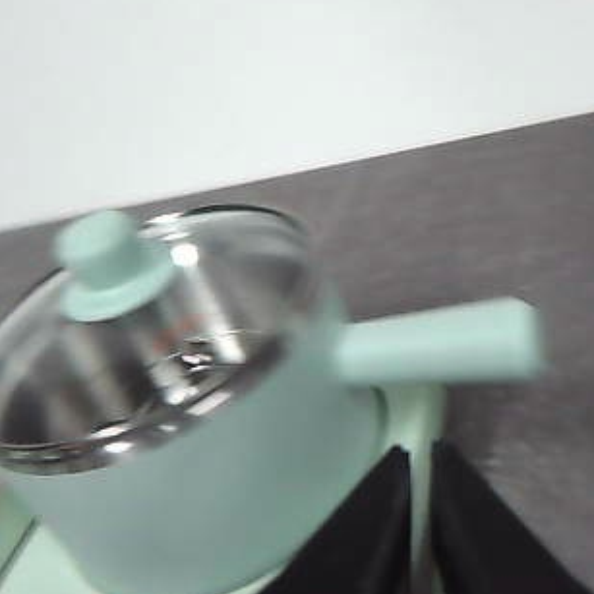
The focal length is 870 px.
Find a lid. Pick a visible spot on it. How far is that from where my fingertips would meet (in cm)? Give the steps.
Where the fingertips would meet: at (423, 474), depth ≈ 12.3 cm
Lid: at (165, 316), depth ≈ 34.1 cm
Forward = object depth − fingertip depth = 34.1 − 12.3 = 21.8 cm
Right of the fingertips ≈ -9.9 cm
Down from the fingertips ≈ -0.9 cm
Distance = √(forward² + right² + down²) = √(21.8² + (-9.9)² + (-0.9)²) = 24.0 cm
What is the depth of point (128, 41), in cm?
76.8
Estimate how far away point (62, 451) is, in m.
0.304
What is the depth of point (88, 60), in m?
0.788
